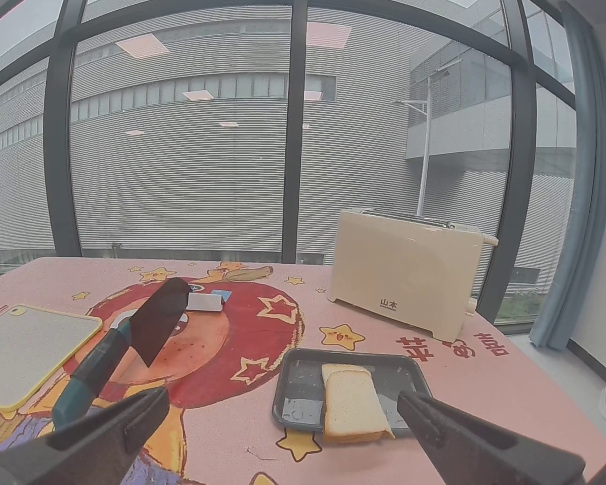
Q1. 90 millimetres: is the dark tray at column 299, row 392 farther than that from the camera?
A1. Yep

Q2. Is the distance from the camera to the teal-handled knife at column 117, row 350 smaller than the distance from the camera to the cream toaster at column 405, row 271?
A2. Yep

Q3. what's the gap in depth from pixel column 253, row 291 to pixel column 150, row 210
(Unit: mm) Use a full sentence.
A3. The front-to-back separation from pixel column 253, row 291 back to pixel column 150, row 210 is 850 millimetres.

Q4. Between pixel column 211, row 183 and pixel column 388, row 386, which is at greater depth? Use a full sentence.
A4. For pixel column 211, row 183 versus pixel column 388, row 386, the deeper object is pixel column 211, row 183.

Q5. What's the depth to pixel column 229, row 146? (Unit: mm) Use a full sentence.
A5. The z-distance from the camera to pixel column 229, row 146 is 1257 millimetres.

Q6. How far away from the viewer does pixel column 329, row 309 sit? (Unit: mm) Use a full sentence.
A6. From where the picture was taken, pixel column 329, row 309 is about 401 millimetres away.

Q7. Depth estimate for pixel column 430, row 211, please. (Unit: mm) Use a full sentence.
A7. In this image, the depth of pixel column 430, row 211 is roughly 1392 millimetres.

Q8. Can you measure the cream toaster at column 405, row 271 to the dark tray at column 299, row 392? (Unit: mm) Use a full sentence.
A8. The straight-line distance between the cream toaster at column 405, row 271 and the dark tray at column 299, row 392 is 227 millimetres.

